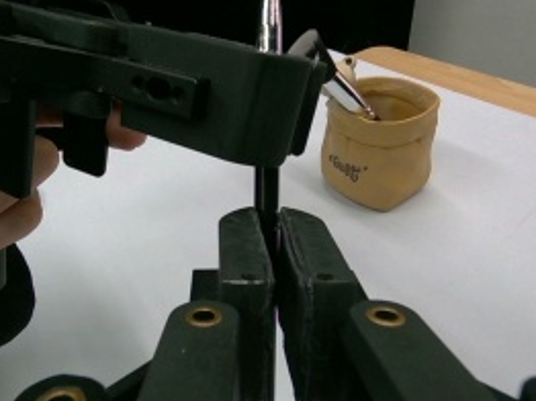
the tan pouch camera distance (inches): 12.1
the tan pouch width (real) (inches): 3.1
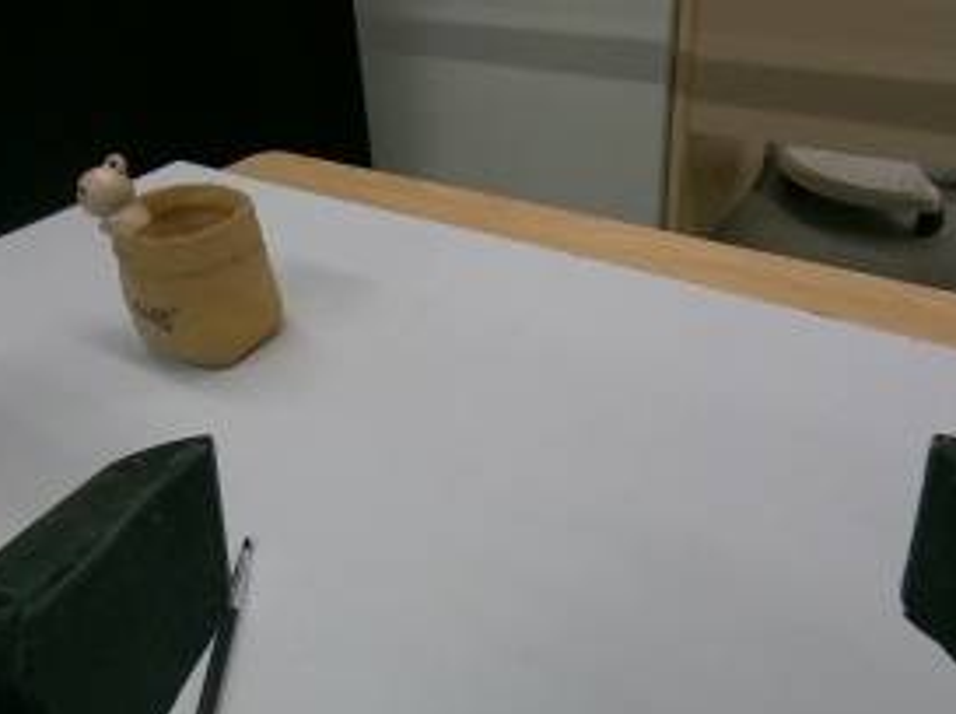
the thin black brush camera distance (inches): 10.0
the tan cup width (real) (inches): 3.1
